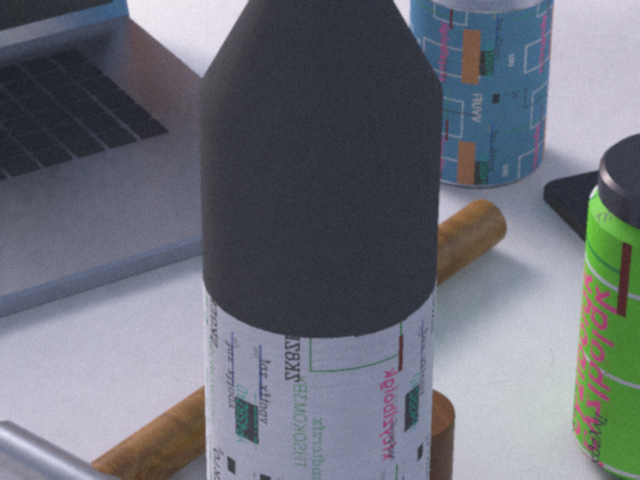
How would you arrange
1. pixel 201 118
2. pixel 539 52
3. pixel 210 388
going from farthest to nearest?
1. pixel 539 52
2. pixel 210 388
3. pixel 201 118

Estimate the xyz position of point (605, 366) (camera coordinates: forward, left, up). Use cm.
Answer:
(101.1, -12.1, -5.4)

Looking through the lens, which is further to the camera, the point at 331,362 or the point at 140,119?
the point at 140,119

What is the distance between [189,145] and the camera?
4.140ft

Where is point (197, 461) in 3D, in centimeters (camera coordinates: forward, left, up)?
(104.9, 5.4, -9.8)

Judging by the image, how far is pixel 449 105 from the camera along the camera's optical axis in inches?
48.11

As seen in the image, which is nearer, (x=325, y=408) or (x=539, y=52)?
(x=325, y=408)

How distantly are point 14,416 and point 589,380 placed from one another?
10.25 inches

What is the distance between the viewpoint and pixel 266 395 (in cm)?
87.6

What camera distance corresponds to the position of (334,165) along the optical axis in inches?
32.25

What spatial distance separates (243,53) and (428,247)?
0.102 m

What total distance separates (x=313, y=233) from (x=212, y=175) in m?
0.044

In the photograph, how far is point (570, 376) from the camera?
1.106 meters

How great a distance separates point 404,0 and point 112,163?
270 millimetres

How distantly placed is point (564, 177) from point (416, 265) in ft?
1.297

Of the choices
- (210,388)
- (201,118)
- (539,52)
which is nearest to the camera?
(201,118)

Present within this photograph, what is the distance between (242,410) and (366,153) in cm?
12.4

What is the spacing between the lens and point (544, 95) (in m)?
1.239

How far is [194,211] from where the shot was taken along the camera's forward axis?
1.205 metres

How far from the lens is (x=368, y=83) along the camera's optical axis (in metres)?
0.818

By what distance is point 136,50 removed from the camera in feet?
4.441

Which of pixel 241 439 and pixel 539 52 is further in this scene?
pixel 539 52

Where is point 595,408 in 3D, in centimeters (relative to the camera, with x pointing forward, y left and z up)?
(102.7, -11.9, -7.3)
